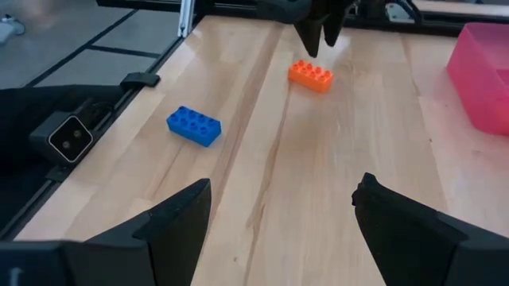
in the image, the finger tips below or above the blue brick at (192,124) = below
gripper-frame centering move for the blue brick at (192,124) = 8.9 centimetres left, 3.2 centimetres down
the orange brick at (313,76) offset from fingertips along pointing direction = 29.1 centimetres
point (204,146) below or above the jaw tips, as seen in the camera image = above
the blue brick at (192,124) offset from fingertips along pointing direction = 20.8 centimetres
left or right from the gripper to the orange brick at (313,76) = right
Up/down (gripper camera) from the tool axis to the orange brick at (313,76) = up
